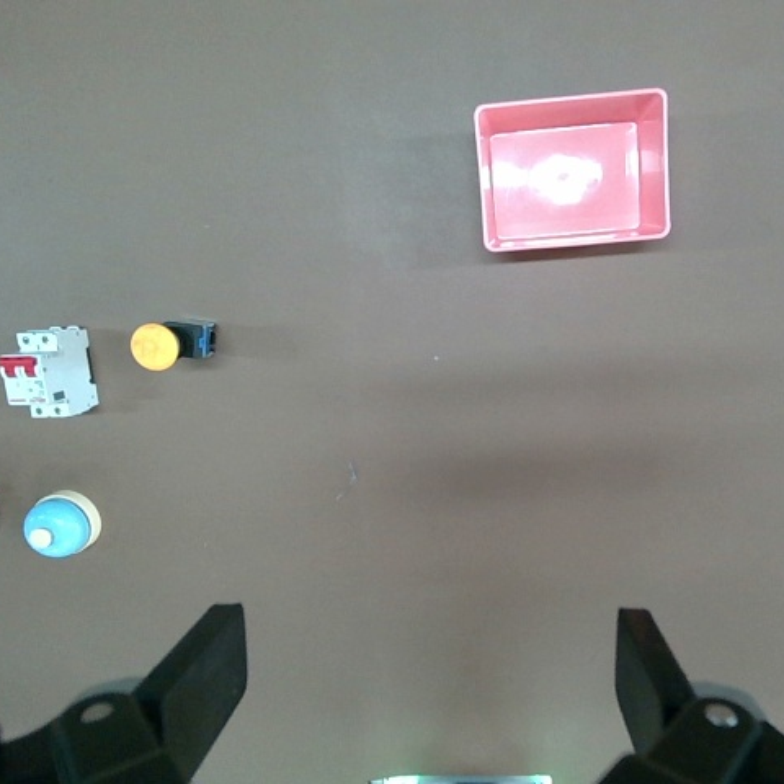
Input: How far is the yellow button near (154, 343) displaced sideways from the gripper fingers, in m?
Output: That's 0.251 meters left.
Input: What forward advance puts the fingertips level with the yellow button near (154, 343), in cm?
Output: Around 36.2 centimeters forward.
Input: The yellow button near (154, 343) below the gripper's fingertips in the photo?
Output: No.
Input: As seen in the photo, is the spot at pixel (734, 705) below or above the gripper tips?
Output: In the photo, the spot at pixel (734, 705) is below the gripper tips.
